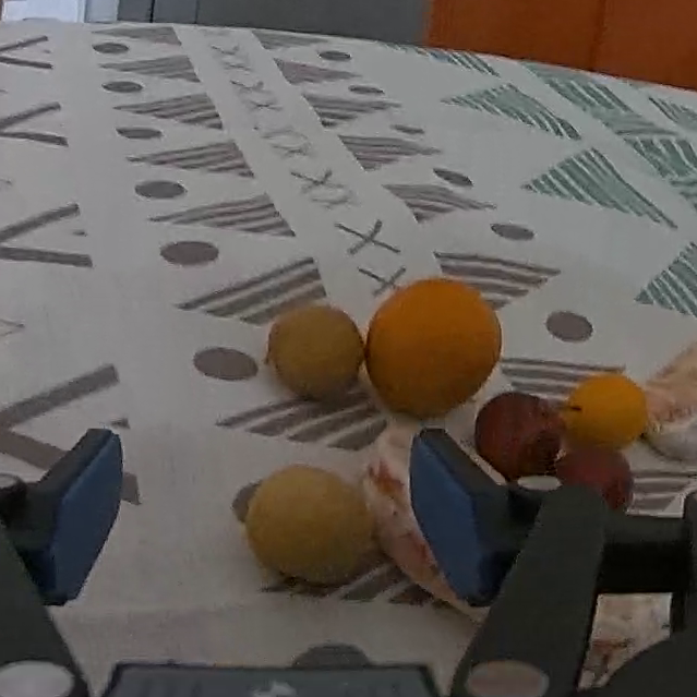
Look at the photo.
Starting at the yellow-green fruit located at (310,525) in the picture, would you move down or up to reach the large orange located at (434,345)? up
i want the small orange located at (605,412) where the yellow-green fruit located at (310,525) is. how far left/right, up/down and forward/back in camera terms? (Unit: cm) left by 8.7; down by 1.2; back by 4.9
For the small orange located at (605,412) to end up at the large orange located at (434,345), does it shift right or left? left
I'm curious, is the yellow-green fruit located at (310,525) narrower than 1 cm? True or false? False
